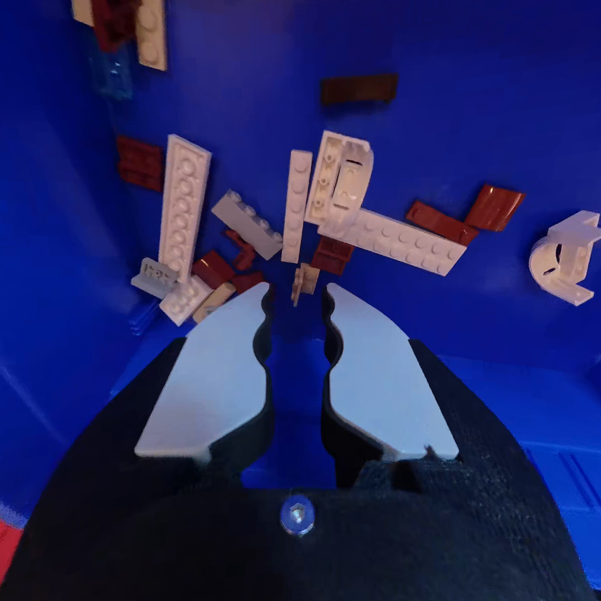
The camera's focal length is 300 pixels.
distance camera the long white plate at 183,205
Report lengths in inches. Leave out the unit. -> 5.1
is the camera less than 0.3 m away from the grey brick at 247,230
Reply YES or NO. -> YES
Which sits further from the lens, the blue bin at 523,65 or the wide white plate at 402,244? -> wide white plate
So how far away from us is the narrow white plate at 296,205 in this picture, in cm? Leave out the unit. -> 12.6
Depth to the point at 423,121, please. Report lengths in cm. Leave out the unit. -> 10.8
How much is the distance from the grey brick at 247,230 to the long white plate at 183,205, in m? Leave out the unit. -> 0.029
